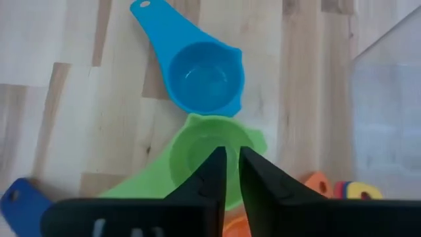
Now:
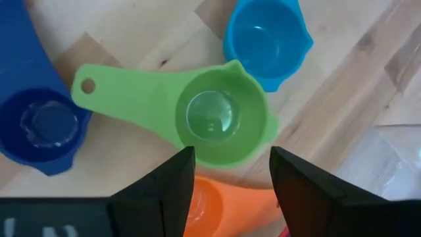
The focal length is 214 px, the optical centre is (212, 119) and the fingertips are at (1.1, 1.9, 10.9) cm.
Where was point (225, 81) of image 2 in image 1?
[197, 130]
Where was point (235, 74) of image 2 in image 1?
[198, 122]
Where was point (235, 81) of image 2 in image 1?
[203, 125]
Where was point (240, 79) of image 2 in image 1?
[204, 122]
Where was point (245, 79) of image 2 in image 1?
[207, 121]
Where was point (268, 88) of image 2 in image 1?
[232, 112]
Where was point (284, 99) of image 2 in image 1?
[259, 101]
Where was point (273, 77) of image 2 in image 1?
[231, 98]
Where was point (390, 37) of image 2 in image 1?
out of view
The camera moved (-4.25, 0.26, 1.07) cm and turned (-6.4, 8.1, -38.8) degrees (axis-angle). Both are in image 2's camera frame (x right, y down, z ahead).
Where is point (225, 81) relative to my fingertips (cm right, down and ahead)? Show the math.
In image 1: (197, 130)
Lens distortion: small
Without the rotation = (197, 130) rotated by (6.4, -8.1, 38.8) degrees = (172, 86)
Disparity in x = 172 − 225 = -53 px
Pixels from centre = 172 − 212 = -40 px
Depth = (focal length × move right − pixels from centre × move ahead) / disparity = (214 × (-4.25) − (-40) × 1.07) / (-53) = (-909.5 − (-42.8)) / (-53) = -866.7 / (-53) = 16.4 cm
Right of the camera = (x − centre x) × depth / focal length = (225 − 212) × 16.4 / 214 = 1.0 cm
Down from the camera = (y − centre y) × depth / focal length = (81 − 119) × 16.4 / 214 = -2.9 cm
From the fingertips = (right, down, depth) − fingertips = (1.0, -2.9, 16.4) − (1.1, 1.9, 10.9) = (-0.1, -4.8, 5.5) cm
Between the fingers? no
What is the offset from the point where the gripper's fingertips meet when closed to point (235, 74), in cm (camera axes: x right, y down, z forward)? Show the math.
In image 1: (198, 122)
Lens distortion: small
Without the rotation = (198, 122) rotated by (6.4, -8.1, 38.8) degrees = (178, 80)
Disparity in x = 178 − 235 = -57 px
Pixels from centre = 178 − 212 = -34 px
Depth = (focal length × move right − pixels from centre × move ahead) / disparity = (214 × (-4.25) − (-34) × 1.07) / (-57) = (-909.5 − (-36.38)) / (-57) = -873.12 / (-57) = 15.3 cm
Right of the camera = (x − centre x) × depth / focal length = (235 − 212) × 15.3 / 214 = 1.6 cm
Down from the camera = (y − centre y) × depth / focal length = (74 − 119) × 15.3 / 214 = -3.2 cm
From the fingertips = (right, down, depth) − fingertips = (1.6, -3.2, 15.3) − (1.1, 1.9, 10.9) = (0.5, -5.1, 4.4) cm
Between the fingers? no
